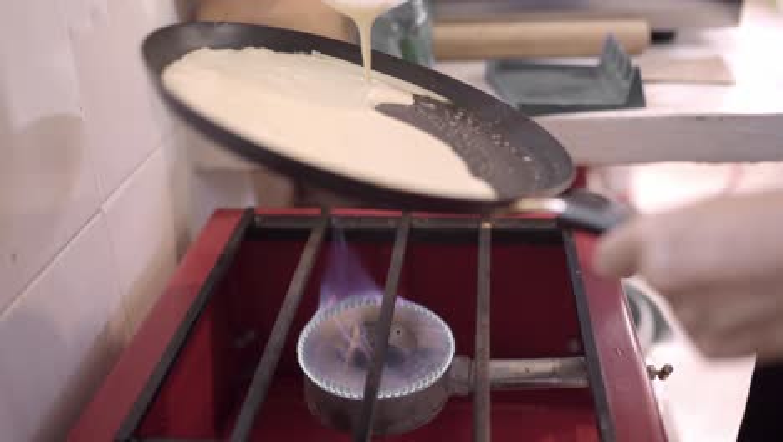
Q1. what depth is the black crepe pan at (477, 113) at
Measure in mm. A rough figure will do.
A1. 761 mm

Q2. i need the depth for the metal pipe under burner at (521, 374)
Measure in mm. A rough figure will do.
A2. 720 mm

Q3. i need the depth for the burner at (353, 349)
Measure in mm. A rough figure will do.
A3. 742 mm

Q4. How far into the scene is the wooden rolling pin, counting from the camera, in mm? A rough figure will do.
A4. 1128 mm

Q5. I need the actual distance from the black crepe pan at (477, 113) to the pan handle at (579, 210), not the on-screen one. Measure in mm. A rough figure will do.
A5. 158 mm

